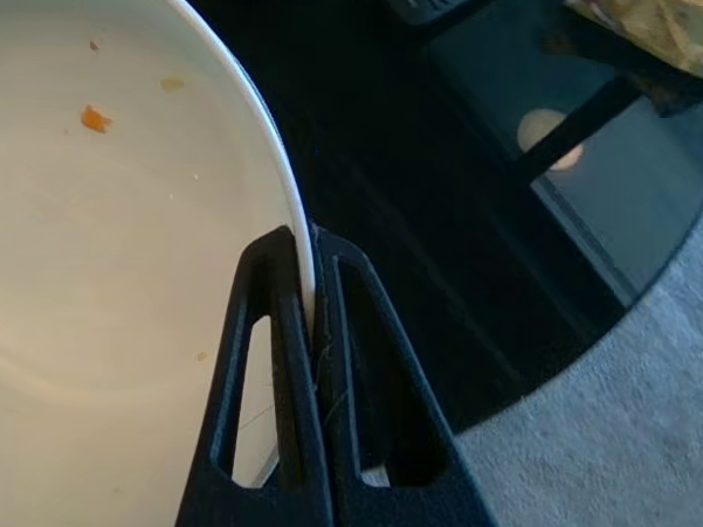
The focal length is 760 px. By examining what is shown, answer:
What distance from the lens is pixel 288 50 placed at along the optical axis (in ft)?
1.649

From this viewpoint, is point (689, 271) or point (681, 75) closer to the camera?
point (681, 75)

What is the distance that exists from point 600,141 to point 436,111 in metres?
0.118

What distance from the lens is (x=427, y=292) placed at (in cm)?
47.8

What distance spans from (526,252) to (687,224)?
0.396ft

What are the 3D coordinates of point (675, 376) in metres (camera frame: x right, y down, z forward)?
(0.408, 0.146, 1.022)

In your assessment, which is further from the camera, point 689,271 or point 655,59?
point 689,271

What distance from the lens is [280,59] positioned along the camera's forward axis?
49.9 centimetres

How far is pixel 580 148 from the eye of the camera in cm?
54.0

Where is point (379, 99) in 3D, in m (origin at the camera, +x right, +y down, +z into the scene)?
(0.017, -0.109, 0.510)

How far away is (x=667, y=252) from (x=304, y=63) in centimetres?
27.2

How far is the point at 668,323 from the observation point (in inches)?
41.06

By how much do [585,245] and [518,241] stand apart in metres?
0.046

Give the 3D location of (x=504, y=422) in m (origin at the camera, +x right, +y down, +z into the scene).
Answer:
(0.181, 0.193, 0.940)

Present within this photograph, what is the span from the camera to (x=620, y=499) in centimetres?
95.2

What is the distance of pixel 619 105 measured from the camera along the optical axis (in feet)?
1.840

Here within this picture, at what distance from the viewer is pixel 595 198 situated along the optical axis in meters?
0.531

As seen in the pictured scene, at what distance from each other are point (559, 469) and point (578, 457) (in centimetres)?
2.9

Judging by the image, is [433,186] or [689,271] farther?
[689,271]

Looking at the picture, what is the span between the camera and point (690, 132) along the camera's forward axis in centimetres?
57.0

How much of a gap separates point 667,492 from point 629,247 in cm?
57.0
